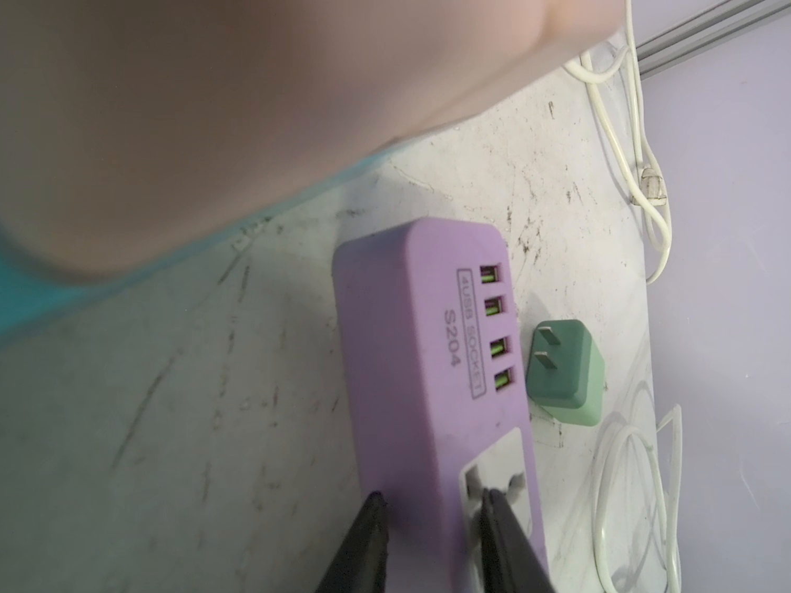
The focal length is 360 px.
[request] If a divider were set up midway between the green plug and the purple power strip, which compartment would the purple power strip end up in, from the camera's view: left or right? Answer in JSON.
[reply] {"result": "left"}
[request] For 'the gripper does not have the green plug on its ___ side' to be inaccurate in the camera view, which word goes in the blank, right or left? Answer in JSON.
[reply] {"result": "right"}
